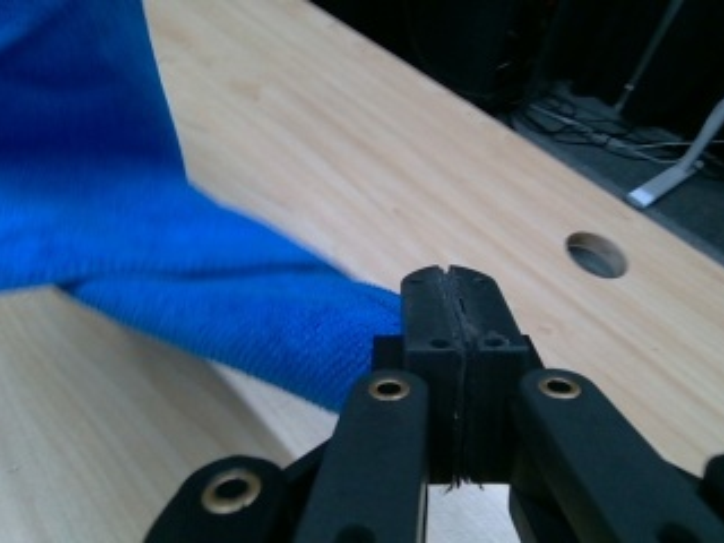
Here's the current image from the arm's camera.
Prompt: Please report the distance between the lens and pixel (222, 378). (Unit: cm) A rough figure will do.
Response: 26 centimetres

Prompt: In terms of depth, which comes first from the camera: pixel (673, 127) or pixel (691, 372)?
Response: pixel (691, 372)

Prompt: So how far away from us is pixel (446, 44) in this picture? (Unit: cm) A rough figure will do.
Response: 164 centimetres

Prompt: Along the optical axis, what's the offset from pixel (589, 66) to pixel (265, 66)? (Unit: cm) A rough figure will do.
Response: -151 centimetres

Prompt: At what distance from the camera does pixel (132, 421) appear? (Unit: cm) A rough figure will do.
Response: 24 centimetres

